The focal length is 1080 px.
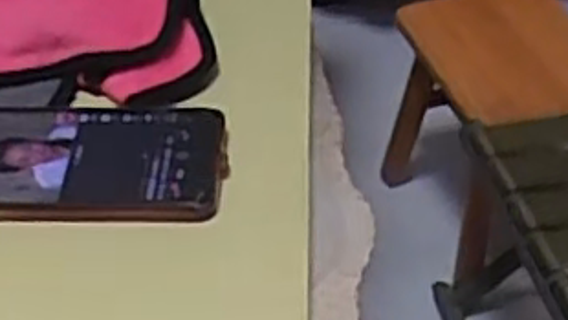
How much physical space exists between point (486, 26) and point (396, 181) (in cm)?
22.3

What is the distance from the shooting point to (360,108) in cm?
144.1

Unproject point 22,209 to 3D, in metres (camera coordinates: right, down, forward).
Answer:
(-0.132, 0.025, 0.553)

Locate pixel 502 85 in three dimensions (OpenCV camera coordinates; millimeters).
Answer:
(283, -97, 1397)

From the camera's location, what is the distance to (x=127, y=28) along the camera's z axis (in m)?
0.665

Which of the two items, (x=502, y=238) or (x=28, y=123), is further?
(x=502, y=238)

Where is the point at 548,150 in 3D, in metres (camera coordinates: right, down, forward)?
(0.234, -0.008, 0.956)

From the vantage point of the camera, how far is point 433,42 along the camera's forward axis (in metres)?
1.296

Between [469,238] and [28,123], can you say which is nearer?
[28,123]

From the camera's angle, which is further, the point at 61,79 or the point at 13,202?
the point at 61,79

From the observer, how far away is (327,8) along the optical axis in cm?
154.7

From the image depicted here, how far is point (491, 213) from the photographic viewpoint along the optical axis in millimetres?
1102

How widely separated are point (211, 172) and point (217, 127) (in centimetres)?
3.8

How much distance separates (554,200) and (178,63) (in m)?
0.406

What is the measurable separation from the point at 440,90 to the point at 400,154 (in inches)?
3.96

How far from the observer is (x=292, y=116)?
60.8 cm

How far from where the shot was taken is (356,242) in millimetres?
567

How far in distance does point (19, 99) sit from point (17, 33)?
0.047m

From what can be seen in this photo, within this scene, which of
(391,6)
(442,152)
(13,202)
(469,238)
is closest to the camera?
(13,202)

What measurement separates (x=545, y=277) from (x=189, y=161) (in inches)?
15.11

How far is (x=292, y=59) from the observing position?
90.7 centimetres

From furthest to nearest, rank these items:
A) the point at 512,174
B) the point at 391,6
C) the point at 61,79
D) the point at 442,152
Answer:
1. the point at 391,6
2. the point at 442,152
3. the point at 512,174
4. the point at 61,79

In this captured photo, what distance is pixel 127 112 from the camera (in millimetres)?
595
